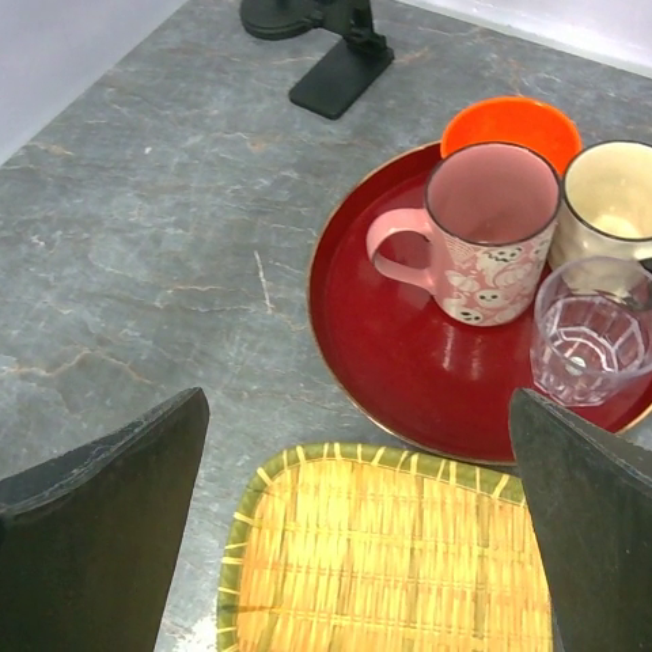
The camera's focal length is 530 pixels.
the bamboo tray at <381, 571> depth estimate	14 in
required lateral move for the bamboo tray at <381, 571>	Right
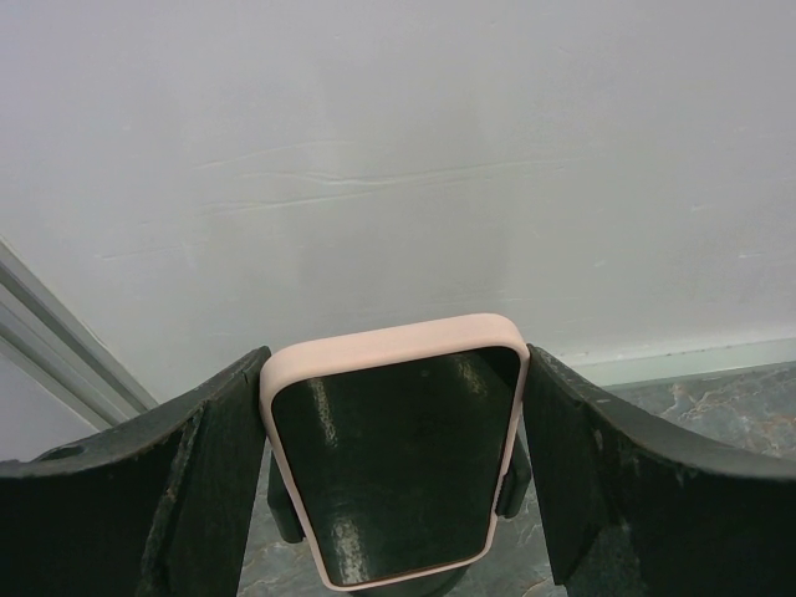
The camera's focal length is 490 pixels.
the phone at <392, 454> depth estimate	6 in
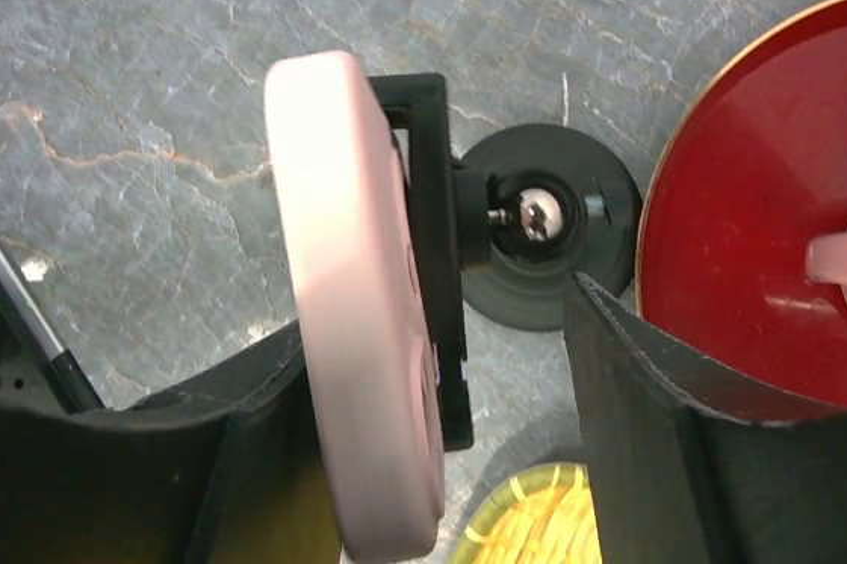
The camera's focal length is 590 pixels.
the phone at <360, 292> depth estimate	3 in
